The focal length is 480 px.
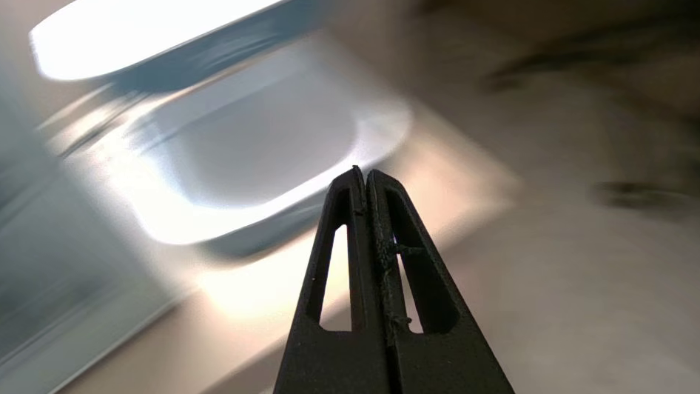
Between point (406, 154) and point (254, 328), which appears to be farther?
point (406, 154)

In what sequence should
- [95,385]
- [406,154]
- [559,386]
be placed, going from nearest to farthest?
1. [95,385]
2. [406,154]
3. [559,386]

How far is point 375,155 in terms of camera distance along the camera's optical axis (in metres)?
0.707

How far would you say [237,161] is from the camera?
0.757 meters

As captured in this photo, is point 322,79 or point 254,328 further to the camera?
point 322,79

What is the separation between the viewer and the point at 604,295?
1.560 metres

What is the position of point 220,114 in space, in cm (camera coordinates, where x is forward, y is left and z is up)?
(82.4, 22.3, 14.2)

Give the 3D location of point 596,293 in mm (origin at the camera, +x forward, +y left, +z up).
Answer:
(1565, -786, -309)

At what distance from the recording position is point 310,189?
635 mm

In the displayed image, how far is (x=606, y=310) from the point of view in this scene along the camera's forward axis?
60.14 inches

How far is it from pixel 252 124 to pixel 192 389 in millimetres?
443

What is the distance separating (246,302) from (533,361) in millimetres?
1126

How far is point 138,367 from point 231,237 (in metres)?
0.188

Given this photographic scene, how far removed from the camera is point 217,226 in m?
0.627

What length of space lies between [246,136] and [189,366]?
1.271 ft

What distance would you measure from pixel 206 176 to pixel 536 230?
1.302 metres

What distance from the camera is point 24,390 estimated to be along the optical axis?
1.711ft

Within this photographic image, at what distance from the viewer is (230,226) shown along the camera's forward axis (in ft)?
2.008

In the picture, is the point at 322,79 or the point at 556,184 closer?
the point at 322,79

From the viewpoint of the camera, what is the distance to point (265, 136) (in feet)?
2.595

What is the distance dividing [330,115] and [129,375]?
48.6 centimetres

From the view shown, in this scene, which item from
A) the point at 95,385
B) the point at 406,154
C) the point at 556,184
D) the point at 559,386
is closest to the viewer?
the point at 95,385

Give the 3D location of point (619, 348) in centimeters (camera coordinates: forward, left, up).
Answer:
(145.0, -79.9, -45.0)
